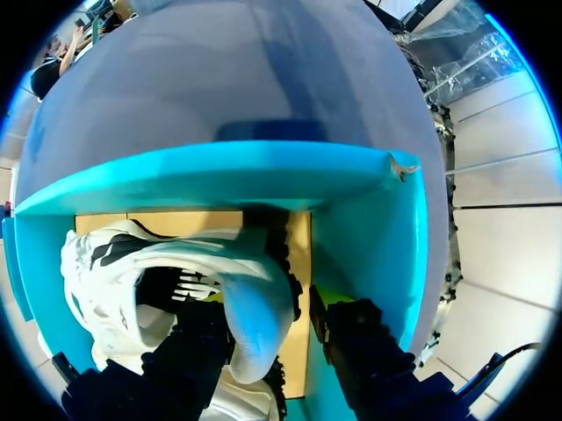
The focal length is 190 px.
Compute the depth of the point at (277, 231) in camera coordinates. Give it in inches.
7.1 in or so.

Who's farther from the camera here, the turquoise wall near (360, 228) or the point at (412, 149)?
The point at (412, 149), by depth.

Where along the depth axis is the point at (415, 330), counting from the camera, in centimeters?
About 19.8 cm from the camera.

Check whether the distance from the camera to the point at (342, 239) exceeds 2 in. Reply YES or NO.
YES

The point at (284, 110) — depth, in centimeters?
That's 18.6 cm.

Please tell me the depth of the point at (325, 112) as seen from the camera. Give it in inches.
Roughly 7.5 in from the viewpoint.

